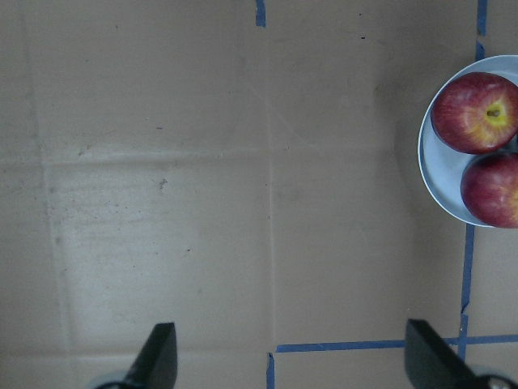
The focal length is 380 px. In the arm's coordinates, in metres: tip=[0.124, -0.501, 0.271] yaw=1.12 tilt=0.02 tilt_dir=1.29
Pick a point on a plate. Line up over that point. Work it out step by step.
Plate: pixel (443, 165)
Where the gripper would land: (268, 222)
Offset right in the image ≈ 0.195 m
Offset up in the image ≈ 0.061 m
Image right, in the arm's axes = (cos(yaw), sin(yaw)) = (cos(1.12), sin(1.12)) = (0.436, 0.900)
Image up, in the arm's axes = (-sin(yaw), cos(yaw)) = (-0.900, 0.436)
Move = offset right × image right + offset up × image up = 0.195 × (0.436, 0.900) + 0.061 × (-0.900, 0.436) = (0.030, 0.202) m
Target = tip + move = (0.124, -0.501) + (0.030, 0.202) = (0.154, -0.299) m
Distance to move = √(0.030² + 0.202²) = 0.204 m
Already lined up (within 0.02 m)? 0.204 ≥ 0.02, so no
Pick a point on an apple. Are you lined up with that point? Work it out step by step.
Apple: pixel (473, 115)
Where the gripper would land: (268, 222)
Offset right in the image ≈ 0.189 m
Offset up in the image ≈ 0.108 m
Image right, in the arm's axes = (cos(yaw), sin(yaw)) = (cos(1.12), sin(1.12)) = (0.436, 0.900)
Image up, in the arm's axes = (-sin(yaw), cos(yaw)) = (-0.900, 0.436)
Move = offset right × image right + offset up × image up = 0.189 × (0.436, 0.900) + 0.108 × (-0.900, 0.436) = (-0.015, 0.217) m
Target = tip + move = (0.124, -0.501) + (-0.015, 0.217) = (0.109, -0.284) m
Distance to move = √((-0.015)² + 0.217²) = 0.218 m
Lined up (within 0.02 m)? 0.218 ≥ 0.02, so no
